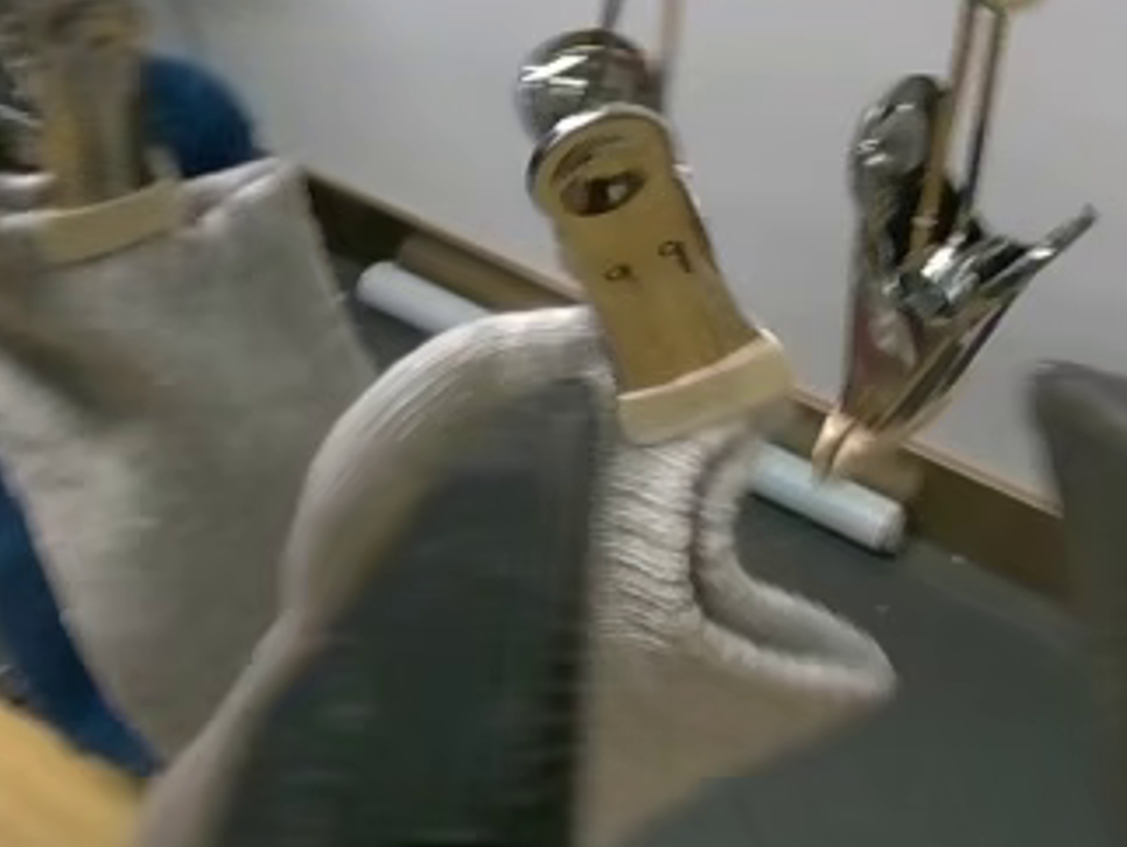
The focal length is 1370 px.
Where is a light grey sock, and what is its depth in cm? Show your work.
Position in the image: (152, 386)
Opposite edges: (13, 490), (367, 357)
Size in the image = sqrt((367 - 13)^2 + (490 - 357)^2) = 378 px
True size: about 7.1 cm
Distance = focal length * true size / size in the image = 1370 * 7.1 / 378 = 25.7 cm
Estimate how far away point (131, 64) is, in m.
0.23
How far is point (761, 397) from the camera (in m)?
0.17
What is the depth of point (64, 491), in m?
0.25
